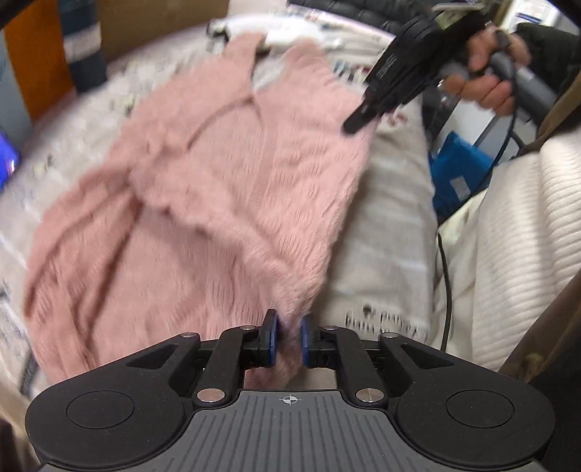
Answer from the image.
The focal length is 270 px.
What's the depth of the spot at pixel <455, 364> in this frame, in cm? It's about 6.7 centimetres away.
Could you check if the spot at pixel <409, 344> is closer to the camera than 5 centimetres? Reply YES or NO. NO
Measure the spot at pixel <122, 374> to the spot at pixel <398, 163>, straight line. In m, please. Estimated: 0.309 metres.
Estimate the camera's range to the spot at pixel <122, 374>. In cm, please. Approximately 6.1 centimetres.
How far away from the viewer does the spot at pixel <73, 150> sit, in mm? Close to 228 millimetres.
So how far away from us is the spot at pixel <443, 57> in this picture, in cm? Close to 17.0 centimetres.
